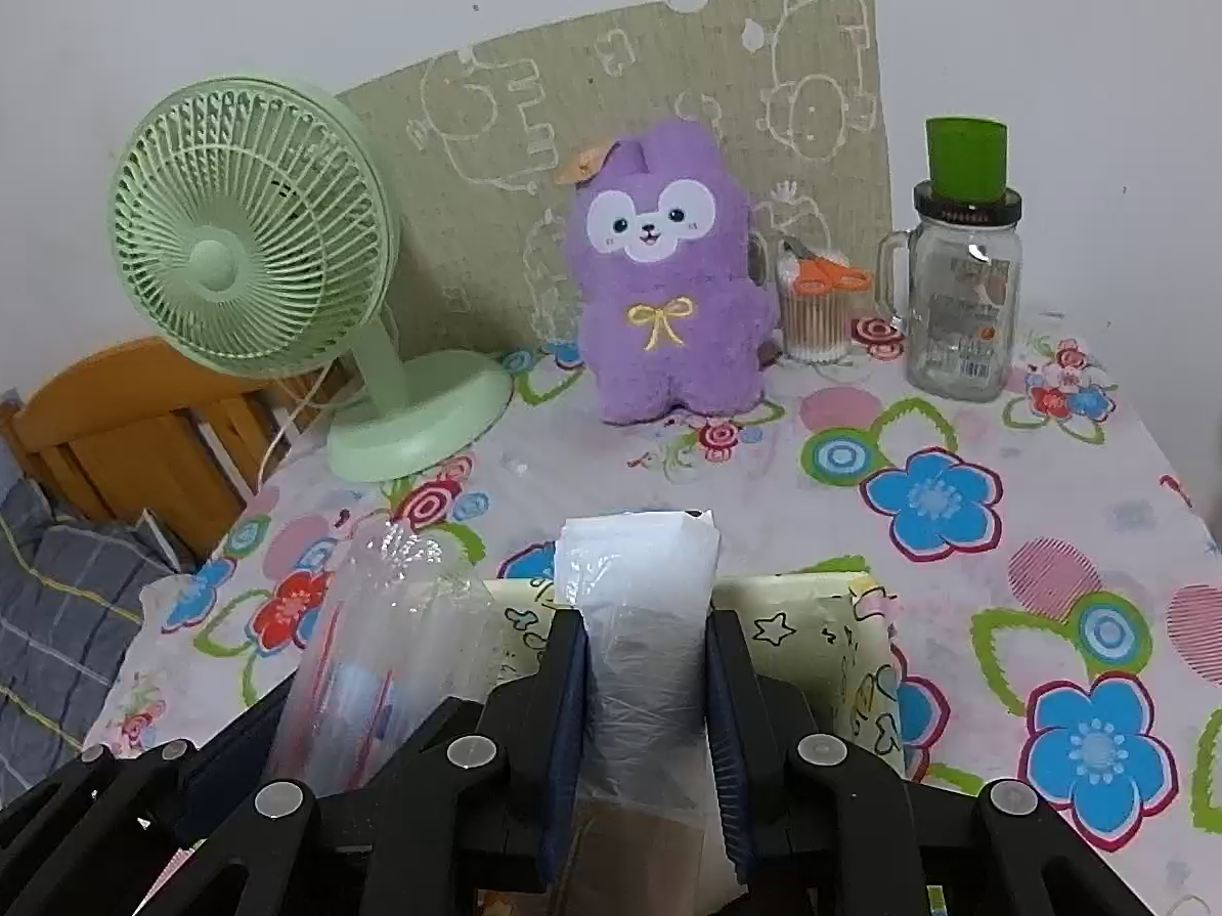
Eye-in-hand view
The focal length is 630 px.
is the purple plush toy at (673,326) too wide for a gripper opening of 0.06 m?

Yes

can you tell me if the purple plush toy at (673,326) is down or up from the floral cloth at (1071,631) in the picture?

Up

From the viewpoint of the camera, is the purple plush toy at (673,326) to the right or left of the floral cloth at (1071,631)?

Left

